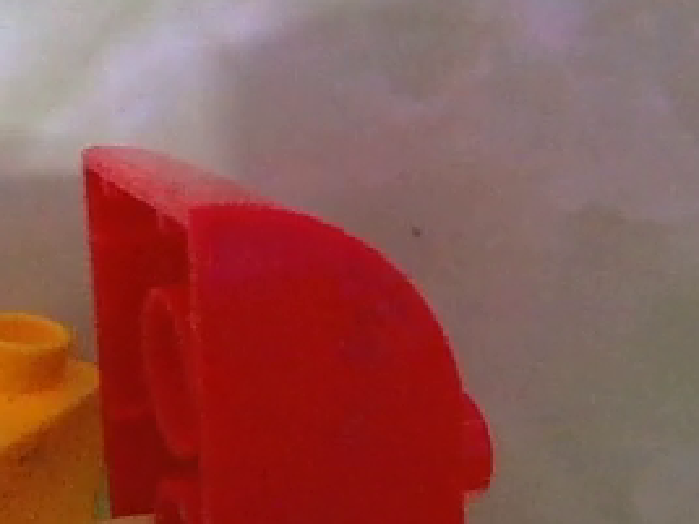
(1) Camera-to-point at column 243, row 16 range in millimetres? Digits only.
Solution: 99
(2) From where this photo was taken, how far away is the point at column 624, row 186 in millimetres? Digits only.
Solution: 93
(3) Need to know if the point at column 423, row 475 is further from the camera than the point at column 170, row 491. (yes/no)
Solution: no
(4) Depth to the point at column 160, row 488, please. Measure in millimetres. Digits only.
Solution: 88
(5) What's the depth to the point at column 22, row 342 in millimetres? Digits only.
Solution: 102
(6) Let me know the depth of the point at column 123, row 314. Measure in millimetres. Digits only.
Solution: 87
